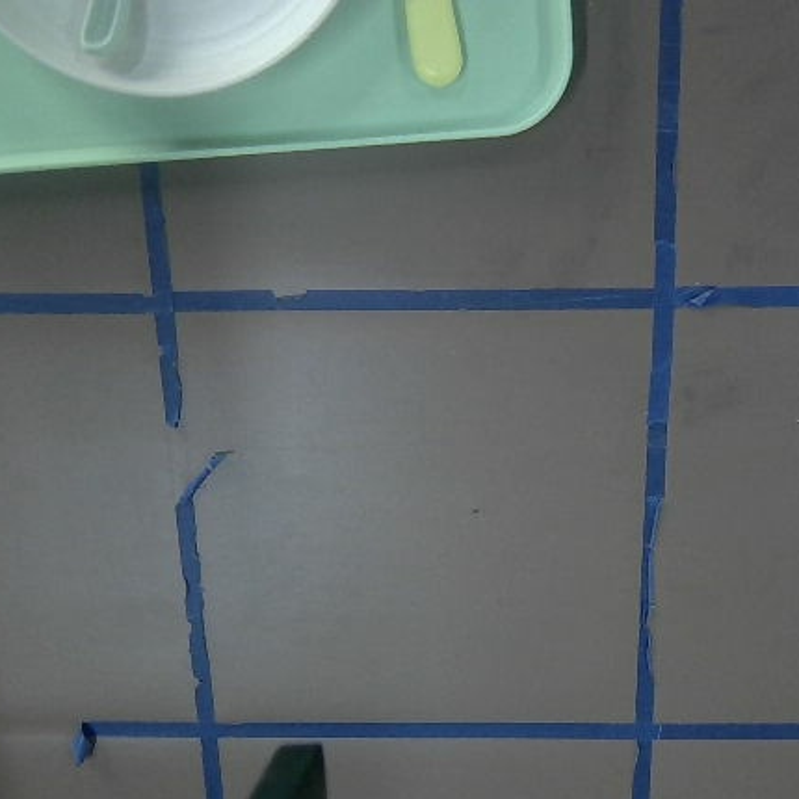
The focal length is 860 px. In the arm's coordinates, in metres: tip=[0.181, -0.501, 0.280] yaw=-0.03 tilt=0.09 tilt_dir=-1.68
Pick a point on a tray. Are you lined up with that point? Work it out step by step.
Tray: pixel (0, 112)
Going straight down, the gripper lands at: (549, 454)
Gap right in the image ≈ -0.251 m
Gap up in the image ≈ 0.170 m
Image right, in the arm's axes = (cos(yaw), sin(yaw)) = (cos(-0.03), sin(-0.03)) = (1.000, -0.030)
Image up, in the arm's axes = (-sin(yaw), cos(yaw)) = (0.030, 1.000)
Move = gap right * image right + gap up * image up = -0.251 * (1.000, -0.030) + 0.170 * (0.030, 1.000) = (-0.246, 0.178) m
New position = tip + move = (0.181, -0.501) + (-0.246, 0.178) = (-0.065, -0.323) m
Length of the move = sqrt((-0.246)^2 + 0.178^2) = 0.304 m
Lined up (within 0.02 m)? 0.304 >= 0.02, so no
